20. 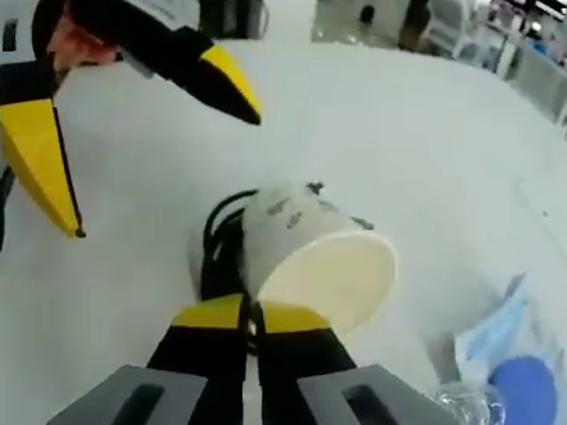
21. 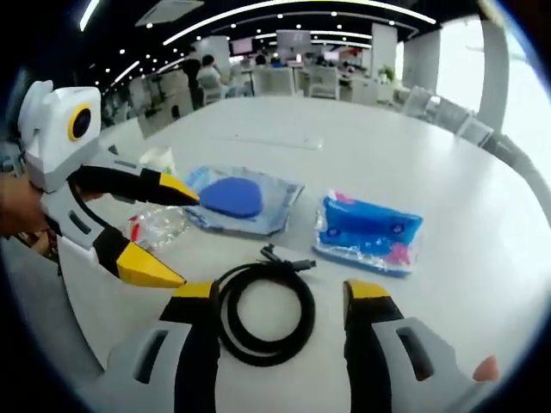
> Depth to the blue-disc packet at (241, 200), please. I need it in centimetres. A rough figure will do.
27 cm
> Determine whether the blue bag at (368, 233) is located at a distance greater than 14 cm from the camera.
yes
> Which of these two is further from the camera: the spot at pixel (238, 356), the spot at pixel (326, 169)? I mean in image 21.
the spot at pixel (326, 169)
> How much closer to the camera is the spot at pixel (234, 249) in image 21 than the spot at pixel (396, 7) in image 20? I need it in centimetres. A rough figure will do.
327 cm
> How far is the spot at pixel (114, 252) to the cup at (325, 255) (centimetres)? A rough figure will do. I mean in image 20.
14 cm
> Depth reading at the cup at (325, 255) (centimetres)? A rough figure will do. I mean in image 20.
12 cm
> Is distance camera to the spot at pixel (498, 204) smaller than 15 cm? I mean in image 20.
no
